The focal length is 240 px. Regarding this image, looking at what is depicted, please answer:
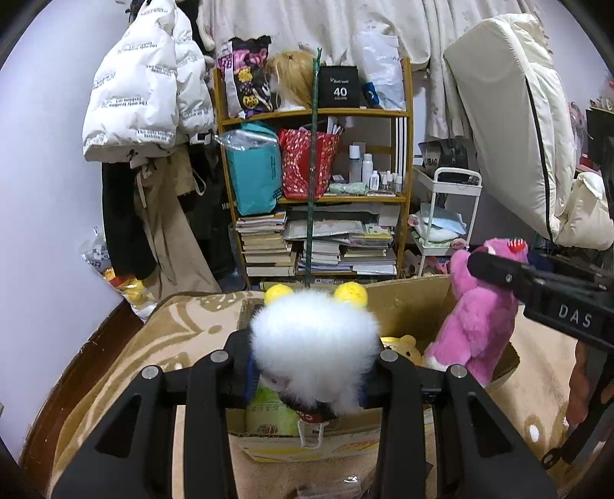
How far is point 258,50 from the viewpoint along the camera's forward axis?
0.60 meters

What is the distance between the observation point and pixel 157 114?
1.475 feet

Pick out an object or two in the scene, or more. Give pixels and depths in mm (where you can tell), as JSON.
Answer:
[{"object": "yellow plush", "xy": [407, 344], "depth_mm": 241}, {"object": "upright mattress", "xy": [510, 115]}, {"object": "open cardboard box", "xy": [407, 296], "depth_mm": 249}, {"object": "beige patterned blanket", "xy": [161, 338], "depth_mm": 329}, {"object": "wooden shelf", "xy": [319, 201]}, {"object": "fluffy white plush", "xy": [315, 346], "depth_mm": 72}]

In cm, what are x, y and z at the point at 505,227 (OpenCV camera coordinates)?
(121.3, -14.0, 103.5)

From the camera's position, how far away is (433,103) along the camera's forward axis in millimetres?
772

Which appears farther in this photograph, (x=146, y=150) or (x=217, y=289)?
(x=217, y=289)

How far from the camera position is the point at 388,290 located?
9.58 inches

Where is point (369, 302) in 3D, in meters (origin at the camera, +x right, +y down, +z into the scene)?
(0.072, 0.057, 0.248)

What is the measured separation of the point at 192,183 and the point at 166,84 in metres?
0.44

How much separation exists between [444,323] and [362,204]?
82.9 cm

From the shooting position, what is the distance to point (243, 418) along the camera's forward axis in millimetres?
148

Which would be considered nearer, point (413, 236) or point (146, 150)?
point (146, 150)

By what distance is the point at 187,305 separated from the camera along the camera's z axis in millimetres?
409

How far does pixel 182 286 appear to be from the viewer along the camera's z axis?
0.93 m

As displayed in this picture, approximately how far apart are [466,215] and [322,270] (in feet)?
2.79

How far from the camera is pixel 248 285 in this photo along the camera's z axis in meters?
1.06

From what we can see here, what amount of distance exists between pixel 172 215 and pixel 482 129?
1257mm
